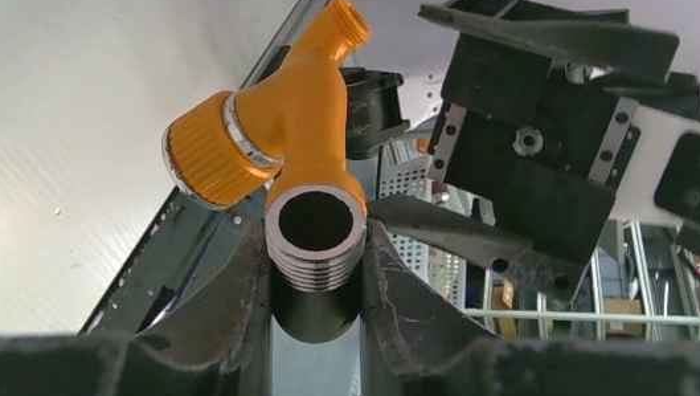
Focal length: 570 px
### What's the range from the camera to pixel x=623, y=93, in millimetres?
The camera is 292 mm from pixel x=623, y=93.

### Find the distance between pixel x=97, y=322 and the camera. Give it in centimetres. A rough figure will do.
Depth: 40 cm.

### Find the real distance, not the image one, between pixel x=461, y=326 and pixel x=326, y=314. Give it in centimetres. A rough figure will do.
Around 5 cm.

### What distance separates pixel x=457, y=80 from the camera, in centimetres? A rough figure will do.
Estimated at 30 cm.

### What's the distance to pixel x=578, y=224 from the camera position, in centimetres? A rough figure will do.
28 cm, roughly.

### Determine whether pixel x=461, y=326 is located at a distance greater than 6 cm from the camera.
yes

